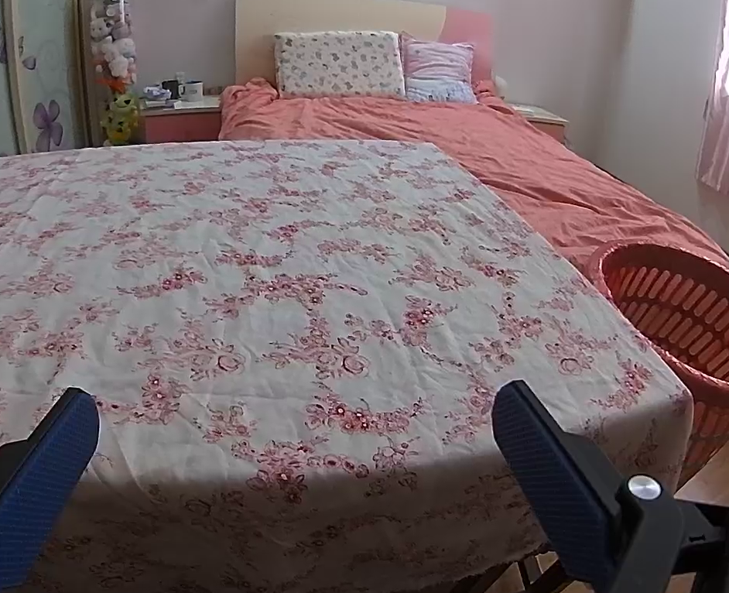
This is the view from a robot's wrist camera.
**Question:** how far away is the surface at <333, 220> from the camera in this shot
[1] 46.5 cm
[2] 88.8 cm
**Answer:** [1] 46.5 cm

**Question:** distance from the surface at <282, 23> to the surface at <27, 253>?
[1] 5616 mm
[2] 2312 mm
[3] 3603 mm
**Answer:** [2] 2312 mm

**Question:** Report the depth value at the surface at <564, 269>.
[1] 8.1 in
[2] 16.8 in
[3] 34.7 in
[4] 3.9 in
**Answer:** [2] 16.8 in

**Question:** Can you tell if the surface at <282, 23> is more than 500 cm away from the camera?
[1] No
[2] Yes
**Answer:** [1] No

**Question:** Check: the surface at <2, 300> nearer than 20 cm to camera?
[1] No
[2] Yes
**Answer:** [1] No

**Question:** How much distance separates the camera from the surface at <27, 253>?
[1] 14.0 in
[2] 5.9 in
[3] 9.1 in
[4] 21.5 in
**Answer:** [1] 14.0 in

